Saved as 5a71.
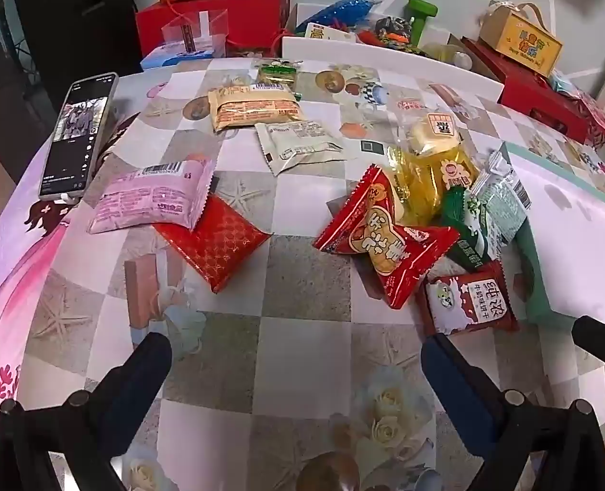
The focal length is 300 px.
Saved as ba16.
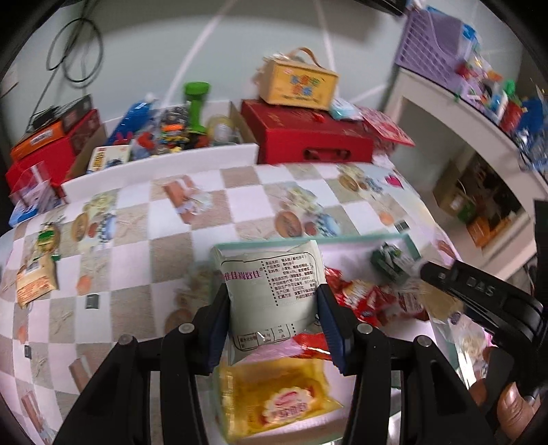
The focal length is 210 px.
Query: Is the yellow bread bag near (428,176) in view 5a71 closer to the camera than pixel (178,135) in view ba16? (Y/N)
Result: Y
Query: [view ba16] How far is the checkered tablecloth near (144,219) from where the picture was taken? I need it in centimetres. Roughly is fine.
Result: 27 centimetres
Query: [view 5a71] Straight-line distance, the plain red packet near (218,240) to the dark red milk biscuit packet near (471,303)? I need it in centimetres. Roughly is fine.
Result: 19 centimetres
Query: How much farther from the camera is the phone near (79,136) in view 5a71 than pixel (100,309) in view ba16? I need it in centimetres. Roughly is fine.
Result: 6 centimetres
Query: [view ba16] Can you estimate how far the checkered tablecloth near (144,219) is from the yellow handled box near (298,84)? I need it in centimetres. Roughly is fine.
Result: 51 centimetres
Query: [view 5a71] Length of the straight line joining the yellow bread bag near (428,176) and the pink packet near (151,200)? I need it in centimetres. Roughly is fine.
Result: 22 centimetres
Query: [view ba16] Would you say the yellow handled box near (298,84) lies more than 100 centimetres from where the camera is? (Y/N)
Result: N
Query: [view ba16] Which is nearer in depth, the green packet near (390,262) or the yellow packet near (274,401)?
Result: The yellow packet
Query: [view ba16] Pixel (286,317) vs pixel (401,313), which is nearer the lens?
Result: Pixel (286,317)
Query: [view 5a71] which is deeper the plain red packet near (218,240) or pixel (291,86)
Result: Pixel (291,86)
